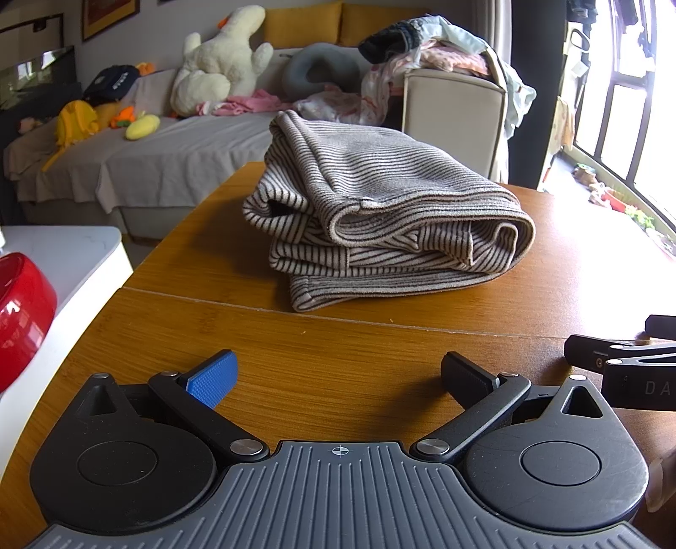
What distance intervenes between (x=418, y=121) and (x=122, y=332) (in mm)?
715

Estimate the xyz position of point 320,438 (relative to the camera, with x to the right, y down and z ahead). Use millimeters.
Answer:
(-8, 70, 126)

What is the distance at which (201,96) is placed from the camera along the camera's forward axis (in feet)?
3.700

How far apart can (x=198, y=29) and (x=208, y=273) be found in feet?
6.112

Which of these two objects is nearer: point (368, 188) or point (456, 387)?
point (456, 387)

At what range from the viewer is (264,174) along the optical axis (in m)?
0.208

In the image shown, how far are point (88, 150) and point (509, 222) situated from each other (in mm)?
1571

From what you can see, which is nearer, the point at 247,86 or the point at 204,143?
the point at 204,143

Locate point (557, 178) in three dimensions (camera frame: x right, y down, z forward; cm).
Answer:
(191.3, -87.3, 216.8)

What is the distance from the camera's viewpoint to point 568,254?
9.55 inches

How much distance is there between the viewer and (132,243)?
1.148 m

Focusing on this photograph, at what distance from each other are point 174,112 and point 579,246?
1710mm

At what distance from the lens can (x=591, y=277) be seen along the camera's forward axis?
21.6 cm

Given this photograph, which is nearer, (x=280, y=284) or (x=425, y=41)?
(x=280, y=284)

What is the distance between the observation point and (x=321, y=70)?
107.7cm

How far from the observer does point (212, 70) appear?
1.094 metres

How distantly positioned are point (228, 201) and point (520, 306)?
0.282 metres

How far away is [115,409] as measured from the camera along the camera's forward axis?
64 millimetres

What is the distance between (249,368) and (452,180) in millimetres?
170

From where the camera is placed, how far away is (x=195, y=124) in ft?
3.229

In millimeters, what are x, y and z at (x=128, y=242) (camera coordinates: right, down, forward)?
(-910, -158, 1149)

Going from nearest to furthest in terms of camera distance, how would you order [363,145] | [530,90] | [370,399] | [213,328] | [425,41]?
[370,399] → [213,328] → [363,145] → [425,41] → [530,90]

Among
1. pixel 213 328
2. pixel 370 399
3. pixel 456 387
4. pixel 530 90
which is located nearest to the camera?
pixel 456 387
